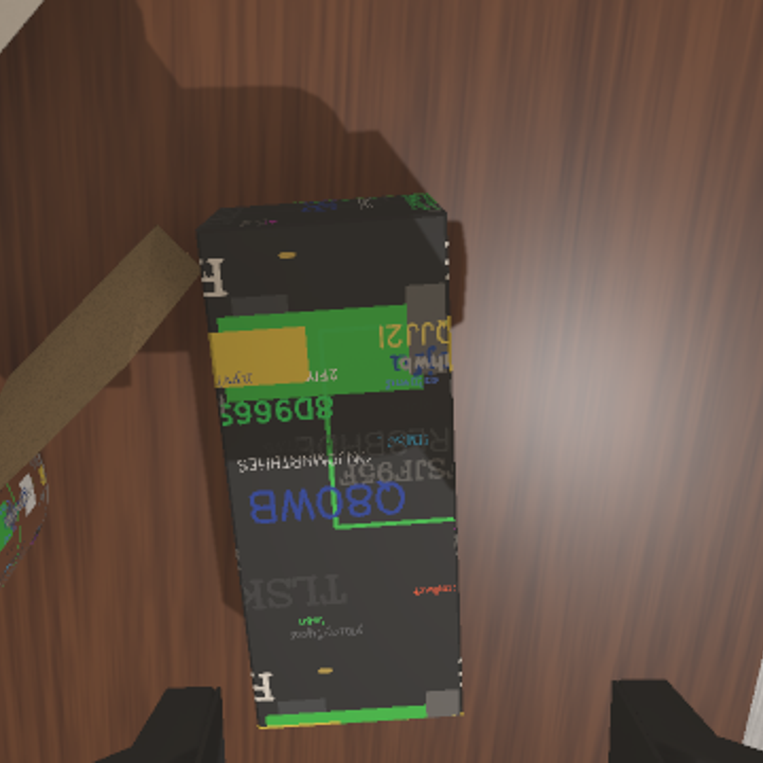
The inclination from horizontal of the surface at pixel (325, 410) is 0 deg.
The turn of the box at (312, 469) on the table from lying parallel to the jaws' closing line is 87 deg.
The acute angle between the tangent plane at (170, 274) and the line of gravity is 0 deg.
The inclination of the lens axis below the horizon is 72 deg.
